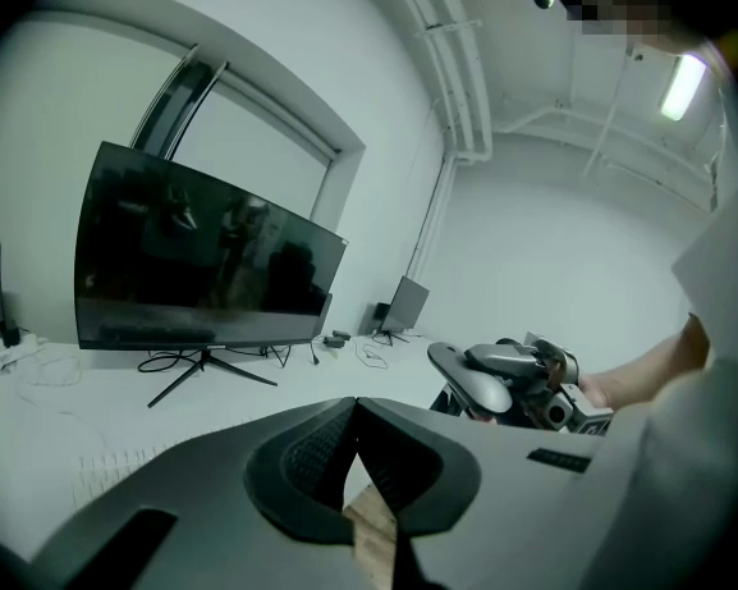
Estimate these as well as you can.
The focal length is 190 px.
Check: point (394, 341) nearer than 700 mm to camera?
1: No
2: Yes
1

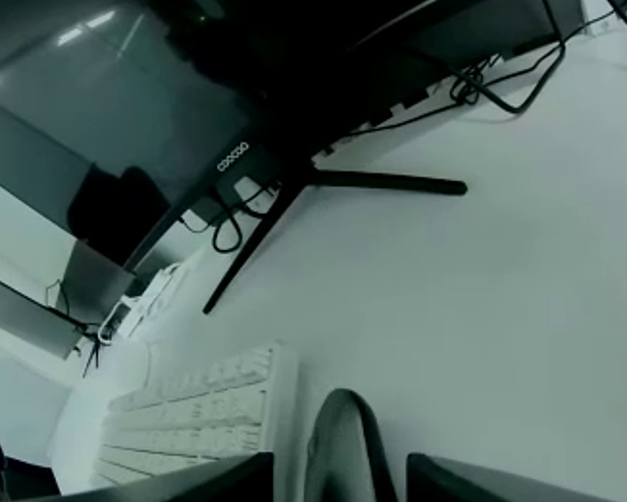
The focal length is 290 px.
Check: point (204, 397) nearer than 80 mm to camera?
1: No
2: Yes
1

